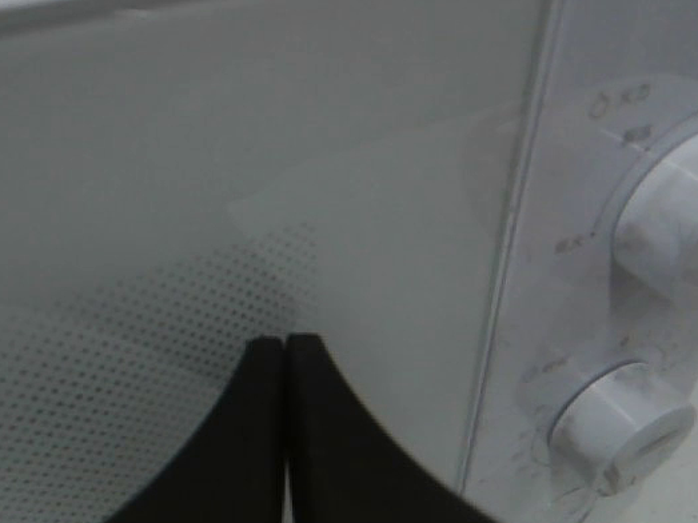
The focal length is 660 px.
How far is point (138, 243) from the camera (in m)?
0.097
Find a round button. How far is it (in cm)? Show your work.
Position in the image: (625, 424)
Opposite edges: (578, 471), (667, 382)
Size in the image = sqrt((667 - 578)**2 + (471 - 382)**2) = 126 px
Actual size ~ 2.8 cm
Distance from the camera = focal length * actual size / size in the image = 660 * 2.8 / 126 = 14.7 cm
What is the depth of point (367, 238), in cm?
11.4
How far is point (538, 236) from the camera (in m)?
0.122
